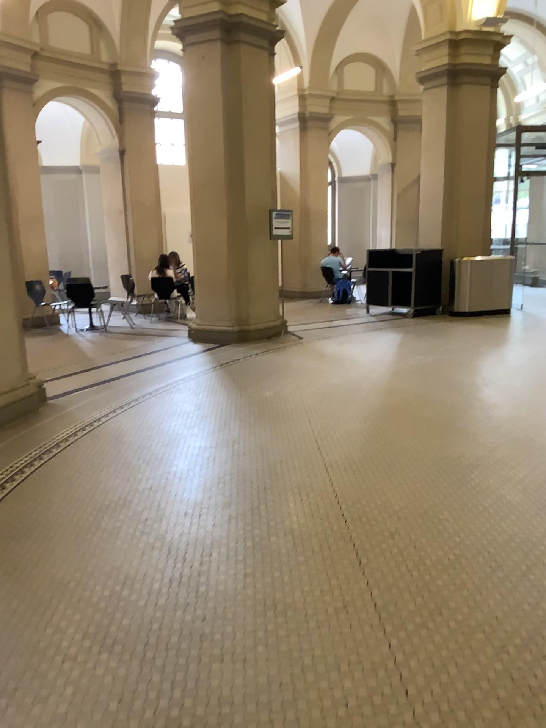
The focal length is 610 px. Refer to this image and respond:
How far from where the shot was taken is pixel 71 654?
215cm

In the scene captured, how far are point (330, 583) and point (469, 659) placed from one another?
0.65 metres

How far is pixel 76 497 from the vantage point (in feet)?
11.3

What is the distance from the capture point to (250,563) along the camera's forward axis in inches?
107

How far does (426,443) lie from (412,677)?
92.3 inches

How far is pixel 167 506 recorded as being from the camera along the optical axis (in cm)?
332

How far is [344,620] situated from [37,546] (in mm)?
1535

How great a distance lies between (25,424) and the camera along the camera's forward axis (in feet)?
16.0

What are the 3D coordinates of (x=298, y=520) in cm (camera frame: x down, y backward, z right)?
(81, -312, 13)

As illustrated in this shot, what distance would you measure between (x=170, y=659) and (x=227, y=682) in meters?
0.23

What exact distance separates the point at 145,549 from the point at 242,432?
5.81ft

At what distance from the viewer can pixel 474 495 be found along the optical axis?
11.1ft

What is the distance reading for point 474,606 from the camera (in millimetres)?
2381

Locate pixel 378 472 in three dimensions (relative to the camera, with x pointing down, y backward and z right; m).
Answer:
(0.68, -3.73, 0.64)

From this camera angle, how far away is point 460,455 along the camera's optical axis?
3996mm

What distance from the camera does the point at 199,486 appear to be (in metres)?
3.59

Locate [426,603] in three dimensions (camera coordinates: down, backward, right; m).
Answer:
(0.95, -2.40, 0.60)
